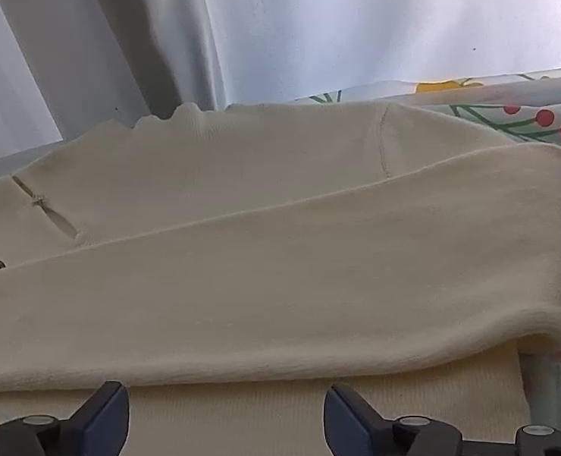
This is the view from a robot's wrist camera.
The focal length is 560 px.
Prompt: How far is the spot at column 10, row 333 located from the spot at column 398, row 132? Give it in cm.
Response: 24.6cm

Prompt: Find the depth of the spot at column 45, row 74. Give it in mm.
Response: 430mm

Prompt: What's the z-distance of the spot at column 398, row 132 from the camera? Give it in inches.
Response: 12.8in

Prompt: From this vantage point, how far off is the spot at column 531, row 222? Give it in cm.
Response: 23.4cm

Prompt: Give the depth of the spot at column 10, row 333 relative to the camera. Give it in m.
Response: 0.275m

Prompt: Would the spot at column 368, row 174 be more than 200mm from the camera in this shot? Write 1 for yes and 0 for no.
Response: 1

